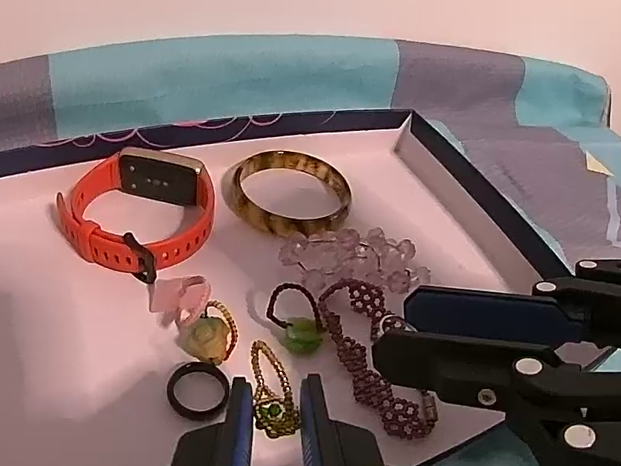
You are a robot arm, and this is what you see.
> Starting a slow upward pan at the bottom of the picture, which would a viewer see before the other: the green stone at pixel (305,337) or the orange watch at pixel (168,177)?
the green stone
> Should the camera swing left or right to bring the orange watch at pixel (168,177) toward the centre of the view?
left
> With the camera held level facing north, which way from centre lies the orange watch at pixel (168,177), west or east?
west
